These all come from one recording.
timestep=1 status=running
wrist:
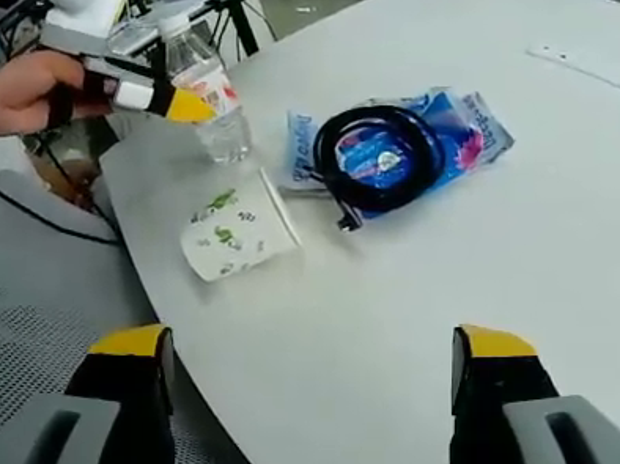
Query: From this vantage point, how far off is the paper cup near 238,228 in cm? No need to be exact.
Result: Around 23 cm
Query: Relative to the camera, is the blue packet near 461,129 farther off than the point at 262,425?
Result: Yes
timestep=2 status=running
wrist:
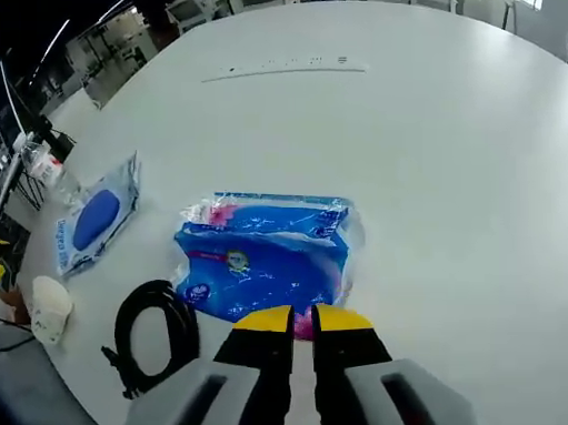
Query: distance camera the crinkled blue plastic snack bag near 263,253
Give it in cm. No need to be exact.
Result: Around 16 cm
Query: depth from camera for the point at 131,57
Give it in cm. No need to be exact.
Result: Around 291 cm
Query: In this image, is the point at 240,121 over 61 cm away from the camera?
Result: No
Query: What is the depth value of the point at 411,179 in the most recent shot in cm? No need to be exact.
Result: Around 18 cm
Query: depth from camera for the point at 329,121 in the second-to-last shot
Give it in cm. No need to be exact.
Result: Around 28 cm
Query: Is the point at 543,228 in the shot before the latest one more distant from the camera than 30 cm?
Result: No
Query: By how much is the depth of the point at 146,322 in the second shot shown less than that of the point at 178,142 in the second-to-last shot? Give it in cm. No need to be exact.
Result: 26 cm
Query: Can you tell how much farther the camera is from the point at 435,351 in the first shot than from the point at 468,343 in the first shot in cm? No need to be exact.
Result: Around 10 cm
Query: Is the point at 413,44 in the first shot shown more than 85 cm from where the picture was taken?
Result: No
